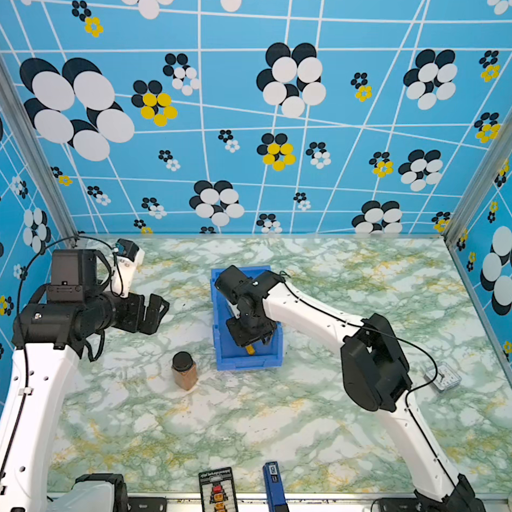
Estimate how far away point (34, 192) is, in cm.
107.3
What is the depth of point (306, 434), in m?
0.853
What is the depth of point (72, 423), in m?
0.872
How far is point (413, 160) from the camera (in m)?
1.065
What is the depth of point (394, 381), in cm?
60.9
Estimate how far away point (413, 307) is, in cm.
106.5
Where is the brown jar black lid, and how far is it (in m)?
(184, 368), 0.849 m
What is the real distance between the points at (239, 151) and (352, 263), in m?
0.454
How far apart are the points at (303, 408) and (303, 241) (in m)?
0.522
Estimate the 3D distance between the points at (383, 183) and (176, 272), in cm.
63.9
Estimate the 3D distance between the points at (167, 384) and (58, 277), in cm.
46.9
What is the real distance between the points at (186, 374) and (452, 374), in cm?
60.8
